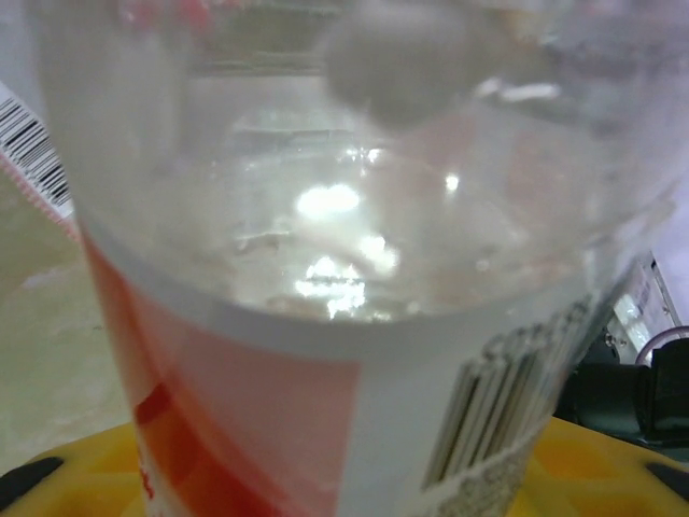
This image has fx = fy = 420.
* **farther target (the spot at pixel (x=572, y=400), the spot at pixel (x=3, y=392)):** the spot at pixel (x=572, y=400)
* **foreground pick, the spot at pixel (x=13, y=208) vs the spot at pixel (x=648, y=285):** the spot at pixel (x=13, y=208)
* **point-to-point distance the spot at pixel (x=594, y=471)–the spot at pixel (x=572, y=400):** 36.7 cm
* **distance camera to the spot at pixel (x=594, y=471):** 6.3 cm
